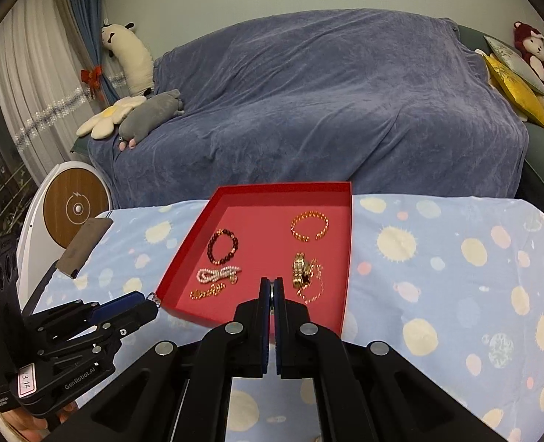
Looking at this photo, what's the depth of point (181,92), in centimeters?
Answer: Approximately 123.5 cm.
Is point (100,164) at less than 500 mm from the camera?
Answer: No.
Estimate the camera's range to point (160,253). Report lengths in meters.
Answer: Approximately 0.390 m.
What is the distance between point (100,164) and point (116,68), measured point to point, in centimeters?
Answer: Approximately 108.9 cm.
